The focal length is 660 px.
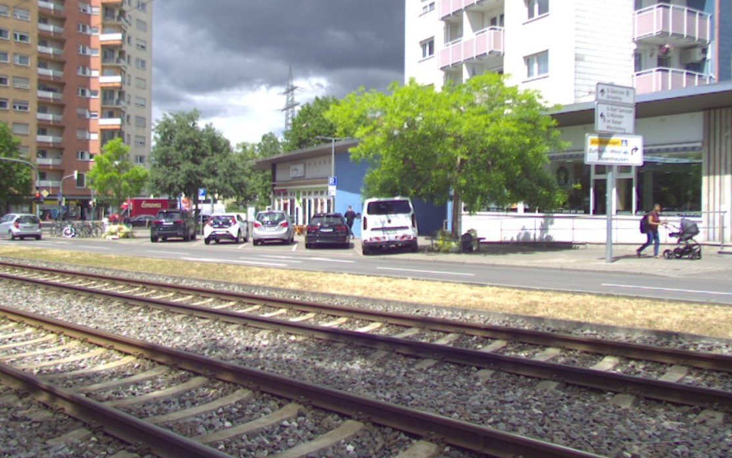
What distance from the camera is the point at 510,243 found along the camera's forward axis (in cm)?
2601

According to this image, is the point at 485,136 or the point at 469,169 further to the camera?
the point at 469,169

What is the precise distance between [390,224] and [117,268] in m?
9.81

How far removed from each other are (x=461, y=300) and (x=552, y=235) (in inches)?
707

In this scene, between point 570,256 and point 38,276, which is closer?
point 38,276

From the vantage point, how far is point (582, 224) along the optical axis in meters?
25.8

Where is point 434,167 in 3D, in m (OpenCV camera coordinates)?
(2.25, -2.01, 22.08)

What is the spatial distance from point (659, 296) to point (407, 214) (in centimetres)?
1263

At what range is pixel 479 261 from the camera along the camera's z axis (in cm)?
1969

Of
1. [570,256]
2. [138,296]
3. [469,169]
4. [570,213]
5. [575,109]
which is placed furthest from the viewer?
[570,213]

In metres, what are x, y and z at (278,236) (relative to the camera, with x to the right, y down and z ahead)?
(-3.99, 0.31, 29.61)

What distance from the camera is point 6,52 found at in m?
75.7

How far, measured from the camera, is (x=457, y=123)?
21213mm

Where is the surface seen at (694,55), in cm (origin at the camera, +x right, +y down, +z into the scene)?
(1519, -789, 3158)

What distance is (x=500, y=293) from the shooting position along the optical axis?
36.4 ft

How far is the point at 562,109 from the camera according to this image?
24.9 m

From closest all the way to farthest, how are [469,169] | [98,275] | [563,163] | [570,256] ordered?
1. [98,275]
2. [570,256]
3. [469,169]
4. [563,163]

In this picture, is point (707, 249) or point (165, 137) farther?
point (165, 137)

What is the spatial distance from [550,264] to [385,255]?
18.6ft

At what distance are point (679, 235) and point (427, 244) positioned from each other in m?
10.3

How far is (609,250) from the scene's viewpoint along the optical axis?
22173mm

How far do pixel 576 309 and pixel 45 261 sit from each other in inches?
614

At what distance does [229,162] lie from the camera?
47.8m
